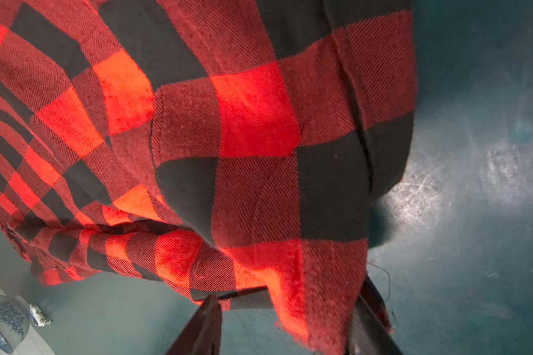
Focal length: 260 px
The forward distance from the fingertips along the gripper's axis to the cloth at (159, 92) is 3 in.
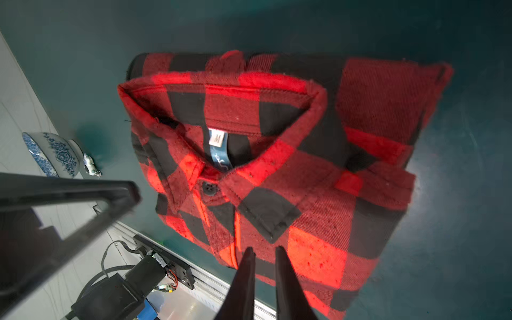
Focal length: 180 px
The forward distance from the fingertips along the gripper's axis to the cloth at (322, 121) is 1 in.
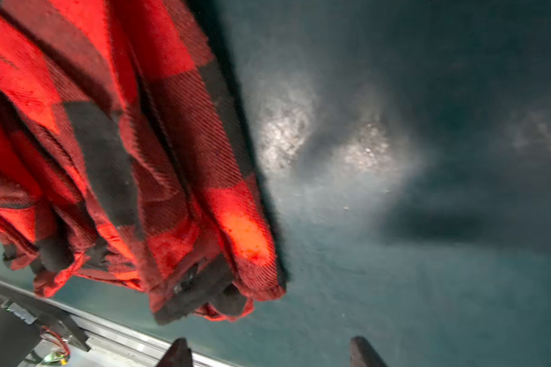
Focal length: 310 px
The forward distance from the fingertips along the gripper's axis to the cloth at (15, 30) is 2 in.
